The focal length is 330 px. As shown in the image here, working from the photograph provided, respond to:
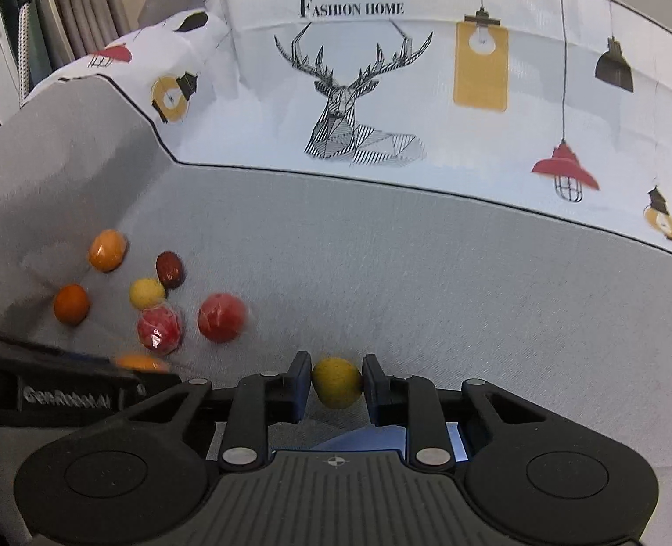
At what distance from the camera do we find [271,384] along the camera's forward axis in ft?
0.32

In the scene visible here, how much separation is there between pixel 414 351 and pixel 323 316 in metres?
0.06

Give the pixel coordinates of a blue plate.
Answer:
(458,448)

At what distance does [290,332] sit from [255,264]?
0.07m

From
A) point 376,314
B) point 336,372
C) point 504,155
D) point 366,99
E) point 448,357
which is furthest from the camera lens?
point 366,99

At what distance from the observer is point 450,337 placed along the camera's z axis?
0.620 ft

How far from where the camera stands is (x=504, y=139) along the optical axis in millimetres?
285

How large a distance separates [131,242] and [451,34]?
15.97 inches

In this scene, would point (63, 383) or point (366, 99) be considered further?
point (366, 99)

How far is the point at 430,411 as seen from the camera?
0.07 metres

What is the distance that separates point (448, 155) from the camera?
29.7 centimetres

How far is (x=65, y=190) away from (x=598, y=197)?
1.668 ft

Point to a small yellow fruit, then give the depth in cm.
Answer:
[337, 381], 12.7 cm

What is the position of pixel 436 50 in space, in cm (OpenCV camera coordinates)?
(11.1, -25.0, 29.2)

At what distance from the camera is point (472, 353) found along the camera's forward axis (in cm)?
18.0

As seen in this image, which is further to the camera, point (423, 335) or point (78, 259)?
point (78, 259)

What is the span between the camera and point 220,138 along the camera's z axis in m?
0.35

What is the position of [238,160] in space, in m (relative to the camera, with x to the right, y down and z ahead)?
(-0.106, -0.122, 0.330)

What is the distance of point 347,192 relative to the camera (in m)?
0.28
